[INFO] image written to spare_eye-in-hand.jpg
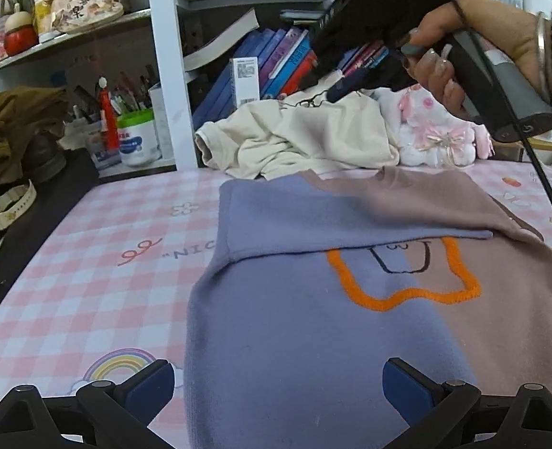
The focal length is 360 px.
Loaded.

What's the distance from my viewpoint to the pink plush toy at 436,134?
The depth is 53.5 centimeters.
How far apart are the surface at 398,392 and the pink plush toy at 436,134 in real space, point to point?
They're about 52.3 centimeters apart.
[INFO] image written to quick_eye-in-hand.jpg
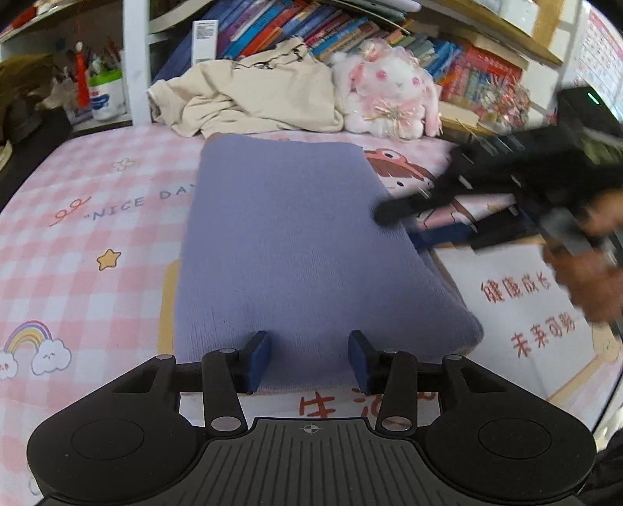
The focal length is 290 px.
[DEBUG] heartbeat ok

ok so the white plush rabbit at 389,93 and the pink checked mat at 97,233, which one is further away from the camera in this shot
The white plush rabbit.
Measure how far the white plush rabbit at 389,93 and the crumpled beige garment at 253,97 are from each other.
Around 21.7 centimeters, point to point.
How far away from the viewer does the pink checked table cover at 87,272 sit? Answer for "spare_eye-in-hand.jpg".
The depth is 35.6 centimeters.
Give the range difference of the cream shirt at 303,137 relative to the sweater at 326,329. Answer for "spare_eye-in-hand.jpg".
It's 30.2 centimeters deeper.
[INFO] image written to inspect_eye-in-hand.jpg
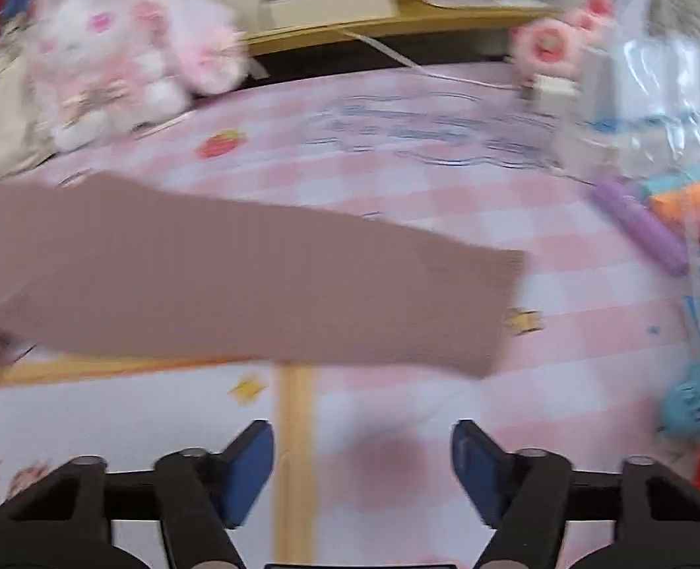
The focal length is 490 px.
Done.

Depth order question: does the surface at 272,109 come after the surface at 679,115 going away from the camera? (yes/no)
yes
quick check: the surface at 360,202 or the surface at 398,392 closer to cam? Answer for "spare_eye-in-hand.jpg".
The surface at 398,392 is nearer.
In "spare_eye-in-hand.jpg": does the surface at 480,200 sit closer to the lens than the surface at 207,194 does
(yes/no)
yes
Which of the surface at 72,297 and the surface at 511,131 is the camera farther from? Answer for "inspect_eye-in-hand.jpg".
The farther one is the surface at 511,131.
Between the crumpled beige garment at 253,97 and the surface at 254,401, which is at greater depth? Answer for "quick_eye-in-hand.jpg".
The crumpled beige garment at 253,97, by depth.
